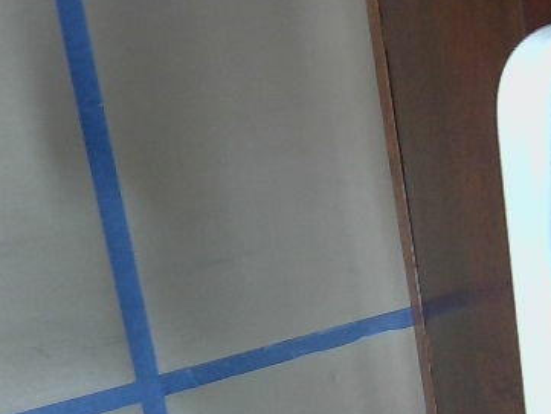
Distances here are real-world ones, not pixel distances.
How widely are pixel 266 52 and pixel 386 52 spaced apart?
52mm

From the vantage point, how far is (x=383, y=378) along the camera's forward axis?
34.7 cm

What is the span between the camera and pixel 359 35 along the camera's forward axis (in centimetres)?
31.2

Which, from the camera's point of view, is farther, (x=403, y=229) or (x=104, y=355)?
(x=403, y=229)

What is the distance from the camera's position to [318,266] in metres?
0.33

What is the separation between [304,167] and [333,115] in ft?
0.09

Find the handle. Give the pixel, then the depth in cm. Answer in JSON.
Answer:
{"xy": [536, 269], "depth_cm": 16.6}

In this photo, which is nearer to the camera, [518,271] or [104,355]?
[518,271]

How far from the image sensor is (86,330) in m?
0.30

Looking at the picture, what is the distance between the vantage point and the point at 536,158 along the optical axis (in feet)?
0.52

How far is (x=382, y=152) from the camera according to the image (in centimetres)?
32.5

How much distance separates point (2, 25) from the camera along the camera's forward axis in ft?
0.89

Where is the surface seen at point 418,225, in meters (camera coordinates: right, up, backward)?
(0.064, -0.008, -0.312)

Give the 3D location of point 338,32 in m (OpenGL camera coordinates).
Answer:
(0.028, 0.077, -0.309)

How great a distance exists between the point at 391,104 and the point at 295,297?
0.10 metres

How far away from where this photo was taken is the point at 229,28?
11.63 inches

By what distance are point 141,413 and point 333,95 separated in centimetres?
16.4

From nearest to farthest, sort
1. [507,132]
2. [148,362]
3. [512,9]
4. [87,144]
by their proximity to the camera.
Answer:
[507,132], [512,9], [87,144], [148,362]
